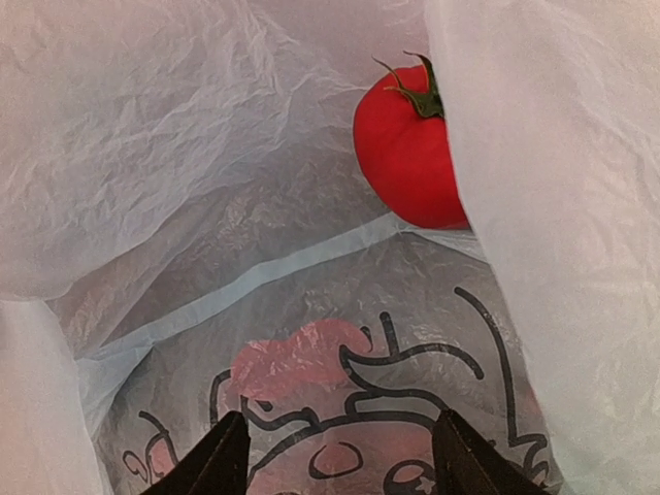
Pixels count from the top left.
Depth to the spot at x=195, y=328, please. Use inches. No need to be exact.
7 inches
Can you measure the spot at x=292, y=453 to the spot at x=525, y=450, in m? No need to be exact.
0.10 meters
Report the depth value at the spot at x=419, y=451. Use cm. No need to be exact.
13 centimeters
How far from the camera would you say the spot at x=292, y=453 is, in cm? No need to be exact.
14 centimeters
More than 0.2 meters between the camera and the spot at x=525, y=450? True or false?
false
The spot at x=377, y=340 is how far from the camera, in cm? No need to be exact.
15 centimeters
